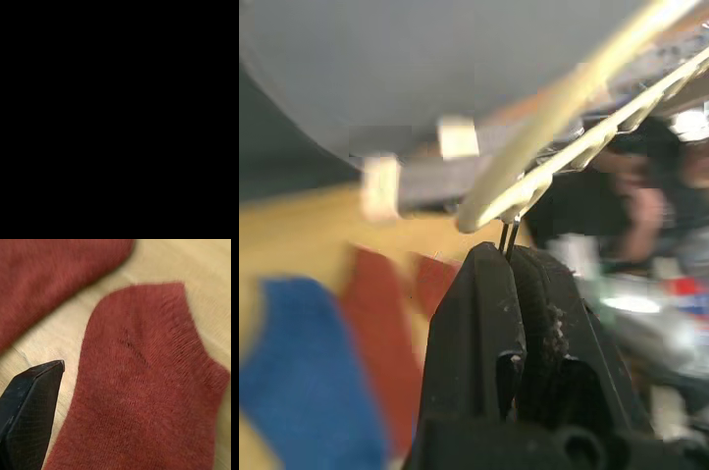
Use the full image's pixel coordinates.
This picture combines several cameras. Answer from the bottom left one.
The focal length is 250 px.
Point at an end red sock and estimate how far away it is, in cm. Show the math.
Pixel: (134, 397)
Edges: (76, 382), (218, 408)
Span in pixels = sqrt((218 - 76)**2 + (408 - 382)**2) = 144 px
Real span ~ 7.4 cm
Distance = focal length * real span / span in pixels = 250 * 7.4 / 144 = 12.8 cm
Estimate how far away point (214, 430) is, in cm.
11.8
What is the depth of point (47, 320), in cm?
15.9
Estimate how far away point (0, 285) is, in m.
0.168
